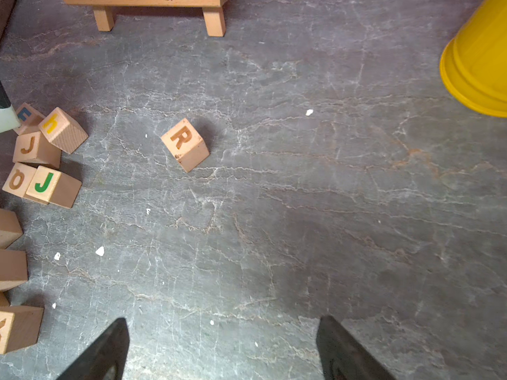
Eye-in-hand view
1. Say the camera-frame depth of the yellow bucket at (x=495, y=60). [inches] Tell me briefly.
Roughly 6.8 inches.
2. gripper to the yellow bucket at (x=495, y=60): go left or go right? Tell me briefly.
Right for the yellow bucket at (x=495, y=60).
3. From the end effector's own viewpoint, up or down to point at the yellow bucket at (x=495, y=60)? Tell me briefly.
Move the hand up.
